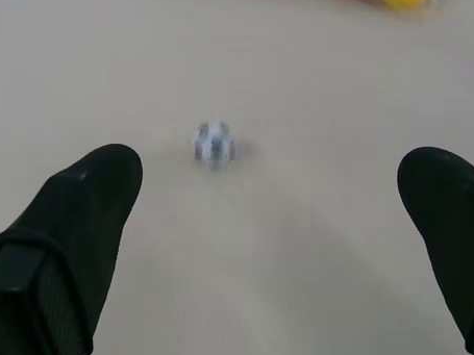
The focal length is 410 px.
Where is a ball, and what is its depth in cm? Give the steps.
Pixel: (213, 141)
Edges: (194, 144), (233, 144)
Size in pixels = 233 − 194 = 39 px
True size ≈ 2.3 cm
Depth = focal length × true size / size in pixels = 410 × 2.3 / 39 = 24.2 cm
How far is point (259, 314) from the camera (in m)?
0.149
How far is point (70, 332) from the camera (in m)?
0.068
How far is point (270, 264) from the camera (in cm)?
16.8
